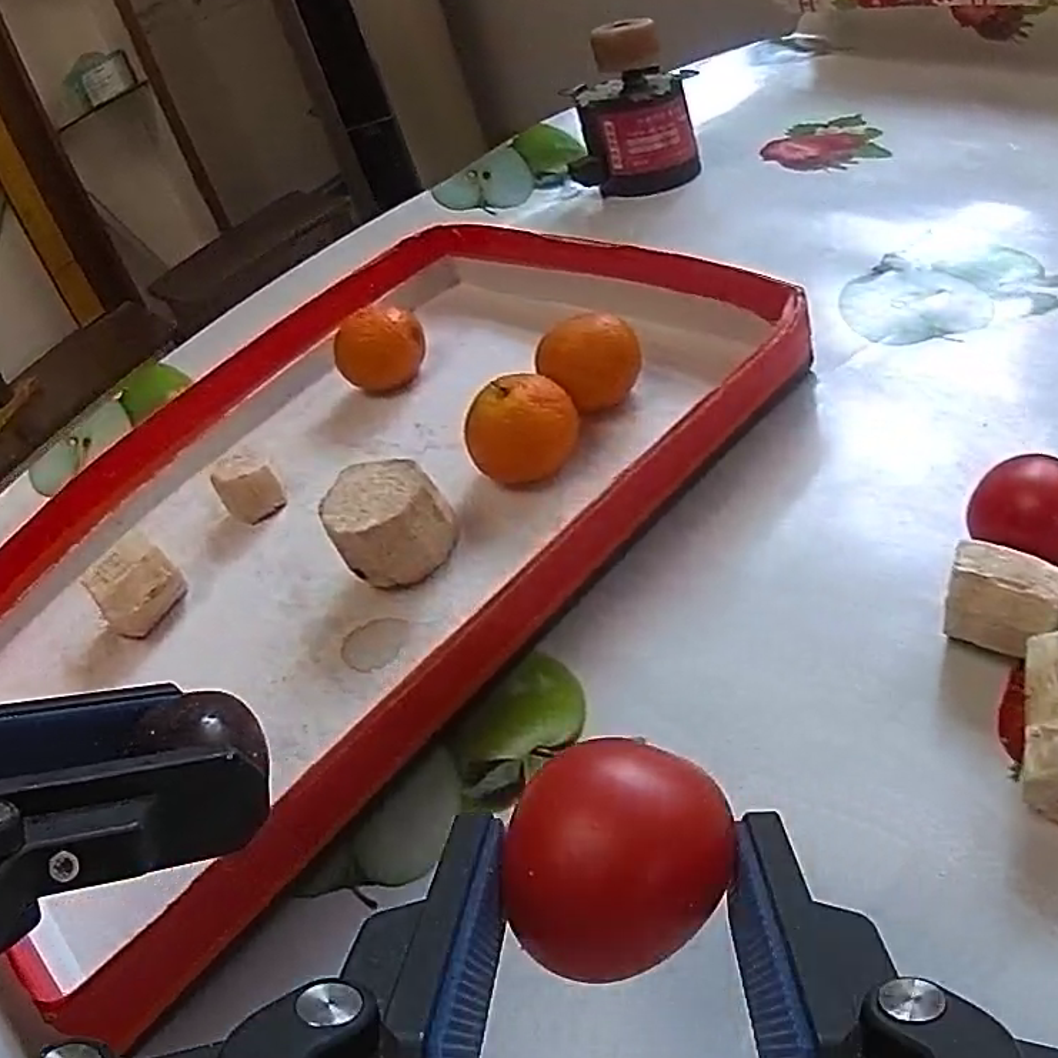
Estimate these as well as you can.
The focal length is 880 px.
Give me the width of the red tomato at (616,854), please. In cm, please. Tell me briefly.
Roughly 3.0 centimetres.
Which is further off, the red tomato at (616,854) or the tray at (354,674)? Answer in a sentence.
The tray sits farther back.
